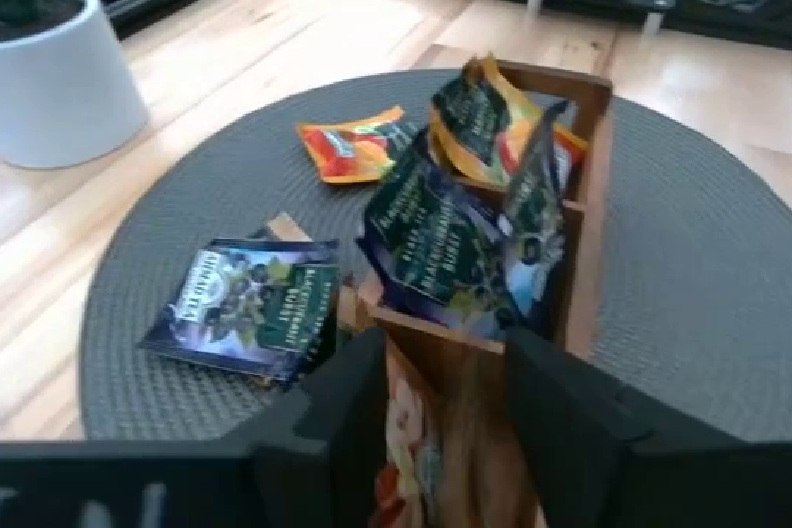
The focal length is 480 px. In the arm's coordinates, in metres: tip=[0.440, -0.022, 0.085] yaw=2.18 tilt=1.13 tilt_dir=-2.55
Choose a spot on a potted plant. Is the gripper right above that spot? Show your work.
Potted plant: at (30, 71)
Going straight down, the gripper lands at: (431, 446)
Offset right in the picture ≈ -0.210 m
Offset up in the picture ≈ 0.189 m
Picture right, in the arm's axes = (cos(yaw), sin(yaw)) = (cos(2.18), sin(2.18)) = (-0.572, 0.820)
Picture up, in the arm's axes = (-sin(yaw), cos(yaw)) = (-0.820, -0.572)
Move = offset right · picture right + offset up · picture up = -0.210 · (-0.572, 0.820) + 0.189 · (-0.820, -0.572) = (-0.035, -0.280) m
Goal = tip + move = (0.440, -0.022) + (-0.035, -0.280) = (0.405, -0.302) m
Distance to move = √((-0.035)² + (-0.280)²) = 0.282 m
Lined up (within 0.02 m)? 0.282 ≥ 0.02, so no
